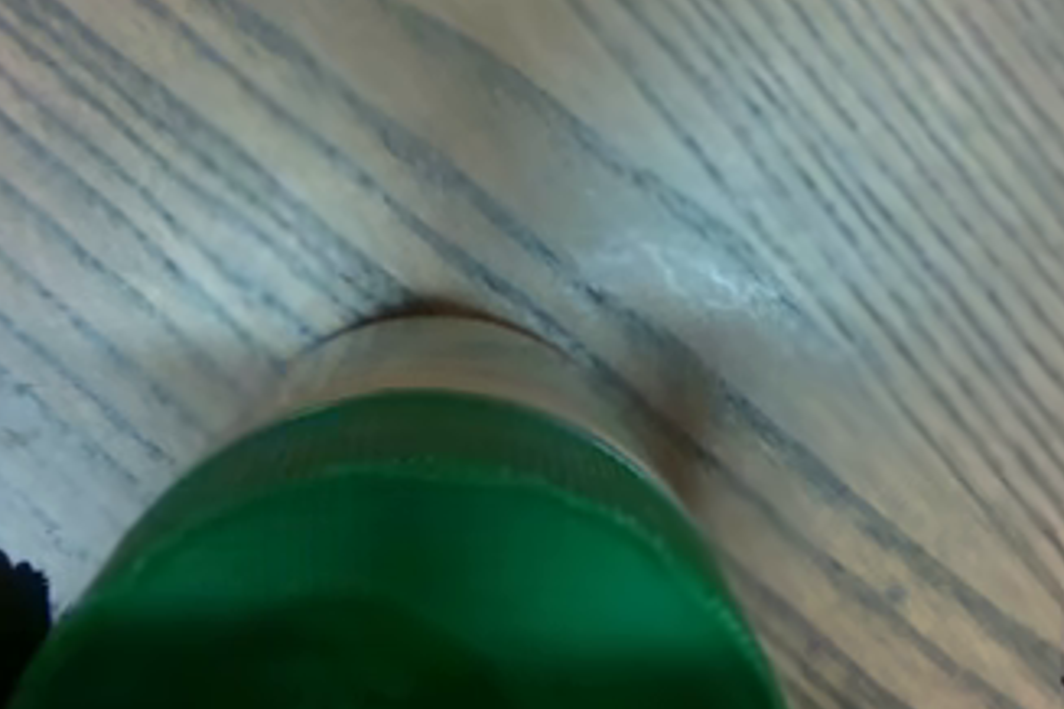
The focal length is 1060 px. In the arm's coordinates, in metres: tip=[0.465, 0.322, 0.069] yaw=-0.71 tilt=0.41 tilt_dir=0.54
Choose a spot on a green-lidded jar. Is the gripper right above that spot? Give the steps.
Green-lidded jar: pixel (405, 619)
Going straight down, the gripper lands at: (580, 613)
Error right in the image ≈ -0.016 m
Error up in the image ≈ 0.009 m
Image right, in the arm's axes = (cos(yaw), sin(yaw)) = (cos(-0.71), sin(-0.71)) = (0.758, -0.652)
Image up, in the arm's axes = (-sin(yaw), cos(yaw)) = (0.652, 0.758)
Move = error right * image right + error up * image up = -0.016 * (0.758, -0.652) + 0.009 * (0.652, 0.758) = (-0.006, 0.017) m
Goal = tip + move = (0.465, 0.322) + (-0.006, 0.017) = (0.459, 0.339) m
Distance to move = sqrt((-0.006)^2 + 0.017^2) = 0.018 m
Lined up (within 0.02 m)? 0.018 < 0.02, so yes
